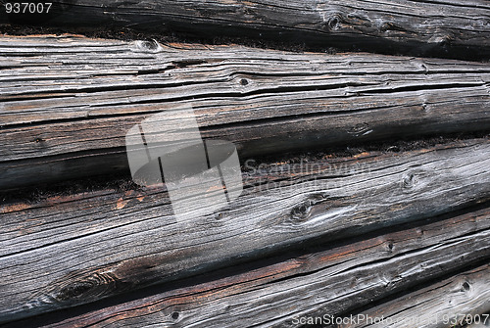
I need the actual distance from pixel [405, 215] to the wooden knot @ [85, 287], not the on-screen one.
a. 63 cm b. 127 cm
a. 63 cm
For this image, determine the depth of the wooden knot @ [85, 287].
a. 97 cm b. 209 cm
a. 97 cm
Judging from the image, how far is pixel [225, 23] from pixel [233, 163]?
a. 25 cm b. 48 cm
a. 25 cm
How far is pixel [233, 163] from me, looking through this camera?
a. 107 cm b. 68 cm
a. 107 cm
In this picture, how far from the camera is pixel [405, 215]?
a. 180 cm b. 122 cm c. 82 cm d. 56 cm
b. 122 cm
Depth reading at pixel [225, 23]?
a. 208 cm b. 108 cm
b. 108 cm
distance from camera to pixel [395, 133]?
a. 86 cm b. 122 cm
b. 122 cm
